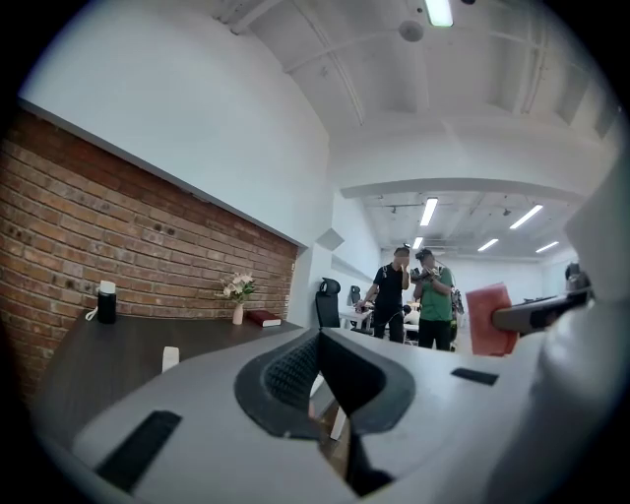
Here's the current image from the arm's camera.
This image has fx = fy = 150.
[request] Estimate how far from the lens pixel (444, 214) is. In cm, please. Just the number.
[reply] 302
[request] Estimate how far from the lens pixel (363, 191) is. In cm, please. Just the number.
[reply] 154
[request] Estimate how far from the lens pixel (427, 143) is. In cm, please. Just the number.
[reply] 115
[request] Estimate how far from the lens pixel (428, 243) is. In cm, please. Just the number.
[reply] 453
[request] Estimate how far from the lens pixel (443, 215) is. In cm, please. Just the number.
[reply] 307
